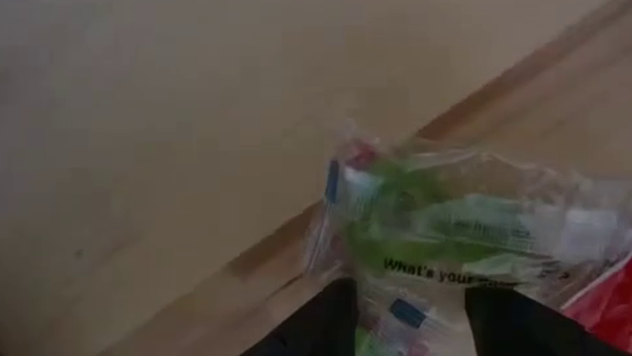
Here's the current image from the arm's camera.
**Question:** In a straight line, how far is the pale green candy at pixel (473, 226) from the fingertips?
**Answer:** About 2.6cm

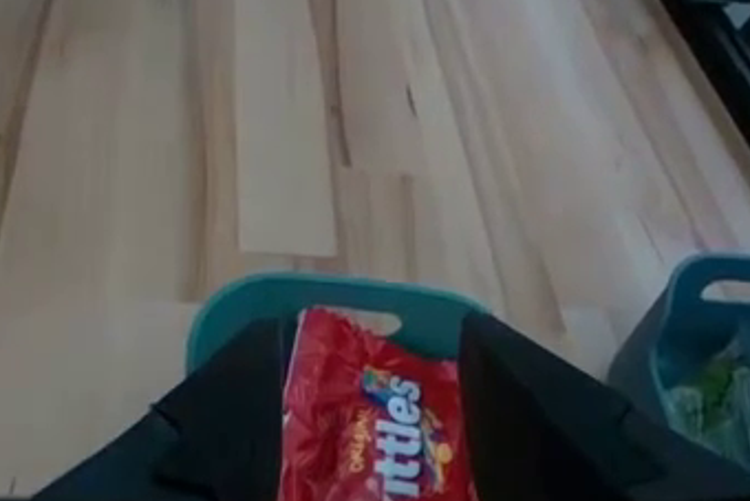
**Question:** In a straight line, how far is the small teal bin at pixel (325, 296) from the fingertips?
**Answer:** About 11.3cm

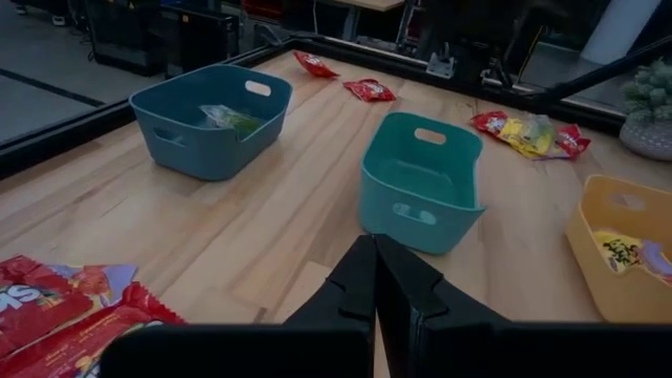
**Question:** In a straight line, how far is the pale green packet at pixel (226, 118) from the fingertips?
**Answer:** About 28.8cm

